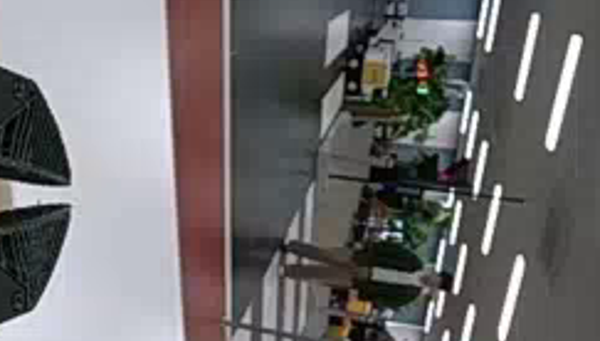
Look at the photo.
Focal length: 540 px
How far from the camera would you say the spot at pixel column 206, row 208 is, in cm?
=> 324.1 cm from the camera.
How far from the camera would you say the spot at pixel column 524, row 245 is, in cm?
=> I'd say 691.7 cm.
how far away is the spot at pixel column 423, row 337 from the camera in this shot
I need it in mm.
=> The depth is 12539 mm.
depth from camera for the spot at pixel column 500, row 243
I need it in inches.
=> Depth: 323.5 in.
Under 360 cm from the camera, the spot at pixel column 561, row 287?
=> Nope.
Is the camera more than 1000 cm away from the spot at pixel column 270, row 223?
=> Nope.
